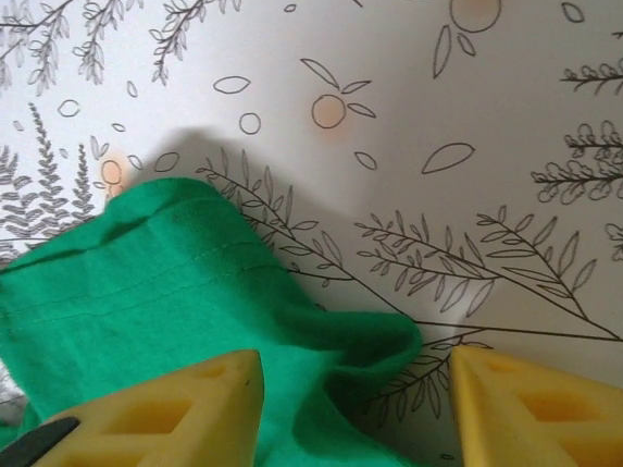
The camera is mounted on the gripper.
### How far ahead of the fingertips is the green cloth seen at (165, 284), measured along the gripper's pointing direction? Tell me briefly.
0.9 inches.

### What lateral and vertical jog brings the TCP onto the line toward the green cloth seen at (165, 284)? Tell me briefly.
2.0 inches left and 0.2 inches up.

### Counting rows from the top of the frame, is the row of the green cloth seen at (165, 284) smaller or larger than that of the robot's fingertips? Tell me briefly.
The row number is smaller for the green cloth seen at (165, 284).

